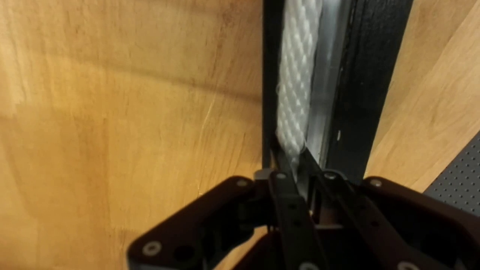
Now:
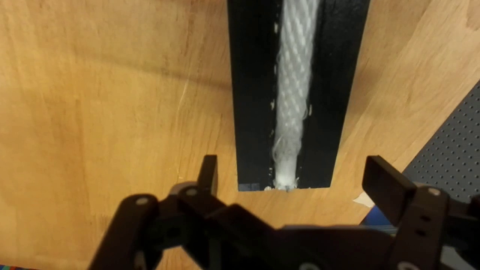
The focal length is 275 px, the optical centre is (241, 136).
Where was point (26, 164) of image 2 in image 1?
[52, 179]
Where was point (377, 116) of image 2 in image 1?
[400, 136]
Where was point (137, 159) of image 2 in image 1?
[159, 175]
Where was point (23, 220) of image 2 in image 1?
[45, 232]
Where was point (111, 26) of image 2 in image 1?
[142, 50]
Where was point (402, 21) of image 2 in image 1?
[428, 46]
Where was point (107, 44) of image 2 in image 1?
[137, 67]
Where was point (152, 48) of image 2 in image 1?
[180, 70]
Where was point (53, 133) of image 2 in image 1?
[79, 149]
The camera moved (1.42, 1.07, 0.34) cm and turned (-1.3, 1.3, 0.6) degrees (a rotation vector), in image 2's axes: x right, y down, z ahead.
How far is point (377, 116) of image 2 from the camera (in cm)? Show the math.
Match in image 1: (400, 136)
Lens distortion: small
Without the rotation = (400, 136) rotated by (1.3, -1.3, -0.6) degrees = (392, 128)
Shift in x = 392 − 377 = 15 px
Pixels from centre = 392 − 241 = 151 px
Depth = (focal length × move right − pixels from centre × move ahead) / shift = (275 × 1.42 − 151 × 0.34) / 15 = (390.5 − 51.34) / 15 = 339.16 / 15 = 22.6 cm
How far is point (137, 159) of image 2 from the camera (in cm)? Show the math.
Match in image 1: (159, 175)
Lens distortion: small
Without the rotation = (159, 175) rotated by (1.3, -1.3, -0.6) degrees = (153, 170)
Shift in x = 153 − 137 = 16 px
Pixels from centre = 153 − 241 = -88 px
Depth = (focal length × move right − pixels from centre × move ahead) / shift = (275 × 1.42 − (-88) × 0.34) / 16 = (390.5 − (-29.92)) / 16 = 420.42 / 16 = 26.3 cm
